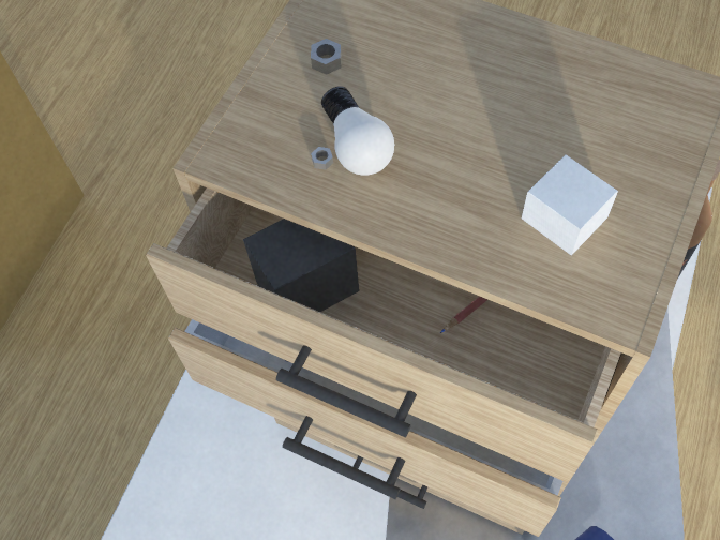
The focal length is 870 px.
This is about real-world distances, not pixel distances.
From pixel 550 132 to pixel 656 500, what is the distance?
26.64 inches

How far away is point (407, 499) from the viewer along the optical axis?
113.1 cm

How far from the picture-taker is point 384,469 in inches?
47.11

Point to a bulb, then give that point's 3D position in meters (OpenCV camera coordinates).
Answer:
(357, 134), at (-0.002, -0.105, 0.675)

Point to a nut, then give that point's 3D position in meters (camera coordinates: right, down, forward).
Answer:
[323, 50], at (-0.032, -0.193, 0.770)

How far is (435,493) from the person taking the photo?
1179mm

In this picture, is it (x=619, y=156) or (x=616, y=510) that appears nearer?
(x=619, y=156)

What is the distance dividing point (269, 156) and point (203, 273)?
11.4 centimetres

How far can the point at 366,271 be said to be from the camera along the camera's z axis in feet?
2.639

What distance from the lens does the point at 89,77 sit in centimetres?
248.6

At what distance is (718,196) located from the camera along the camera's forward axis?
2.216m

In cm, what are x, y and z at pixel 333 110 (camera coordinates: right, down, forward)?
(-2.1, -12.8, 70.5)

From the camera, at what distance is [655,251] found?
0.668 metres

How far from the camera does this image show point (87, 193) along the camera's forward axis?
229.9 cm

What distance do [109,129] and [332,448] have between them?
4.852 ft

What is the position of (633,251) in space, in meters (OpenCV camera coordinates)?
(0.212, -0.015, 0.669)

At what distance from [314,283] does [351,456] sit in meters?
0.542

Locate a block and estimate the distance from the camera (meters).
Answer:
[568, 204], 0.646 meters

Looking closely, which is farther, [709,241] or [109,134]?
[109,134]

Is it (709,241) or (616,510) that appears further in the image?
(709,241)
